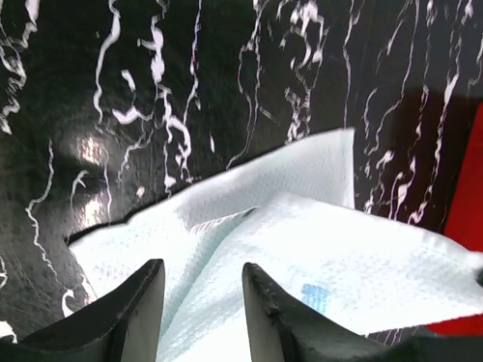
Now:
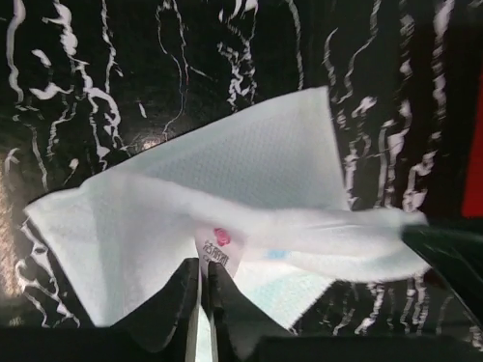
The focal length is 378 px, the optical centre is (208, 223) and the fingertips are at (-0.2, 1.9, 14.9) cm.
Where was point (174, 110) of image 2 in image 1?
[240, 147]
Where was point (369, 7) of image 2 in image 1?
[403, 74]
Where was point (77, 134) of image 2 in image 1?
[149, 162]
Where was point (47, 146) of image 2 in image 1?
[118, 171]
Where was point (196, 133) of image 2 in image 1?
[254, 164]
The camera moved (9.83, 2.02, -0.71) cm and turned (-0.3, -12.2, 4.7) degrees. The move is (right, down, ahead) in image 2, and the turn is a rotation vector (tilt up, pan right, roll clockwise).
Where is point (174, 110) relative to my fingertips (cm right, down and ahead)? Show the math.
Same point in image 1: (240, 147)
Lens distortion: small
Corrected for the turn = (240, 147) rotated by (0.3, 12.2, -4.7) degrees = (317, 136)
Parallax in x = 317 − 174 = 143 px
Pixels from centre = 317 − 208 = 109 px
Depth = (focal length × move right − pixels from centre × move ahead) ÷ parallax = (378 × 9.83 − 109 × (-0.71)) ÷ 143 = (3715.74 − (-77.39)) ÷ 143 = 3793.13 ÷ 143 = 26.5 cm
Right of the camera = (x − centre x) × depth ÷ focal length = (174 − 208) × 26.5 ÷ 378 = -2.4 cm
Down from the camera = (y − centre y) × depth ÷ focal length = (110 − 223) × 26.5 ÷ 378 = -7.9 cm
Offset = (right, down, depth) − fingertips = (-2.4, -7.9, 26.5) − (-0.2, 1.9, 14.9) = (-2.2, -9.8, 11.6) cm
Is that point where the fingertips would close? no
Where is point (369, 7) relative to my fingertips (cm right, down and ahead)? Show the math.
Same point in image 1: (403, 74)
Lens distortion: small
Corrected for the turn = (403, 74) rotated by (0.3, 12.2, -4.7) degrees = (504, 28)
Parallax in x = 504 − 369 = 135 px
Pixels from centre = 504 − 208 = 296 px
Depth = (focal length × move right − pixels from centre × move ahead) ÷ parallax = (378 × 9.83 − 296 × (-0.71)) ÷ 135 = (3715.74 − (-210.16)) ÷ 135 = 3925.9 ÷ 135 = 29.1 cm
Right of the camera ≈ 12.6 cm
Down from the camera ≈ -16.9 cm
Offset = (right, down, depth) − fingertips = (12.6, -16.9, 29.1) − (-0.2, 1.9, 14.9) = (12.8, -18.8, 14.2) cm
Is that point where the fingertips would close? no
